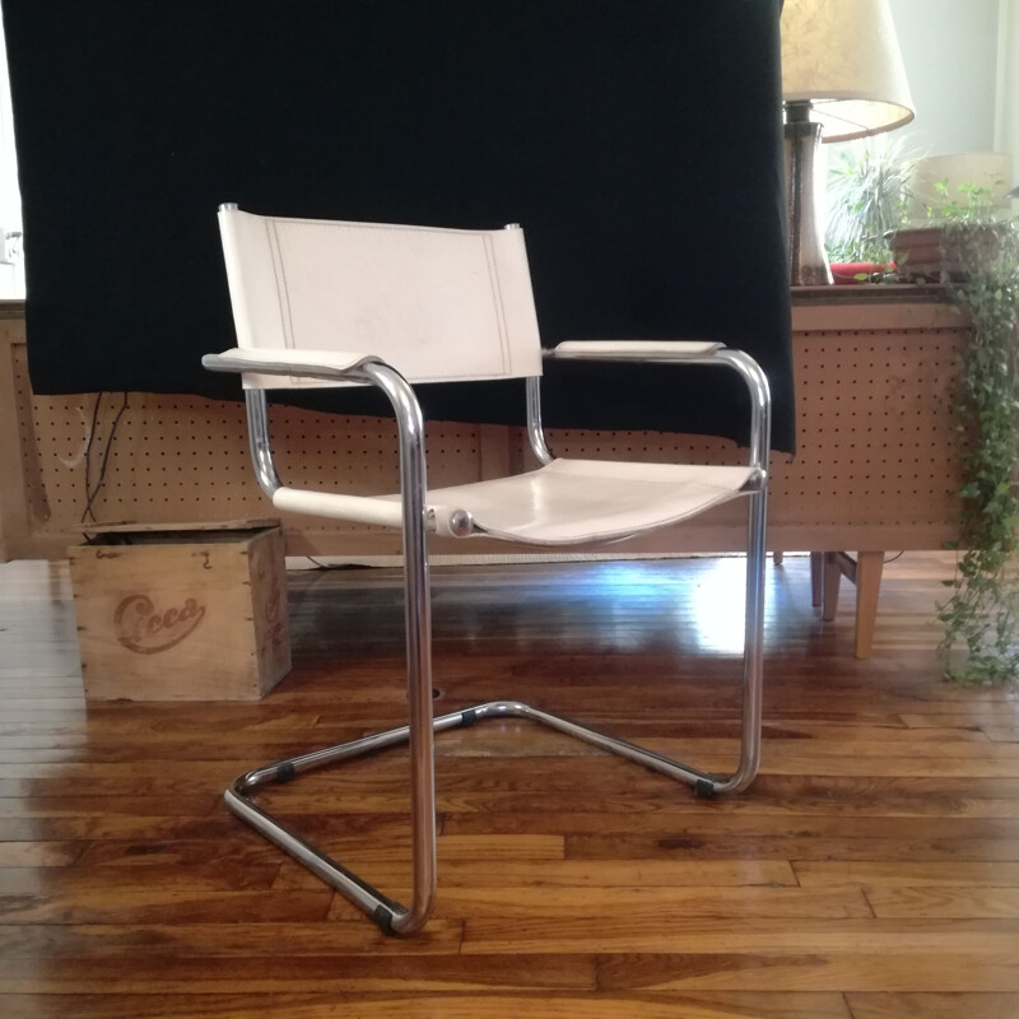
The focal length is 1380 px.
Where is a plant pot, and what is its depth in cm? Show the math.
Pixel: (943, 251)
Edges: (892, 255), (999, 245)
Span in pixels = √((999 − 892)² + (255 − 245)²) = 107 px
Actual span ≈ 20.0 cm
Depth = focal length × actual span / span in pixels = 1380 × 20.0 / 107 = 257.9 cm
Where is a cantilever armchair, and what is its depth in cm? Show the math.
Pixel: (559, 501)
Edges: (366, 226), (570, 735)
Span in pixels = √((570 − 366)² + (735 − 226)²) = 548 px
Actual span ≈ 82.9 cm
Depth = focal length × actual span / span in pixels = 1380 × 82.9 / 548 = 208.8 cm
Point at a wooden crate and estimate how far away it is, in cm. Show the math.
Pixel: (181, 610)
Edges: (77, 615), (285, 608)
Span in pixels = √((285 − 77)² + (615 − 608)²) = 208 px
Actual span ≈ 38.9 cm
Depth = focal length × actual span / span in pixels = 1380 × 38.9 / 208 = 258.1 cm
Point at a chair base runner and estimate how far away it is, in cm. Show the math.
Pixel: (403, 735)
Edges: (246, 823), (747, 747)
Span in pixels = √((747 − 246)² + (823 − 747)²) = 507 px
Actual span ≈ 79.3 cm
Depth = focal length × actual span / span in pixels = 1380 × 79.3 / 507 = 215.8 cm
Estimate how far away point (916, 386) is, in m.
2.61
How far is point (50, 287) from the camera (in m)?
2.52
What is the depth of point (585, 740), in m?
2.36
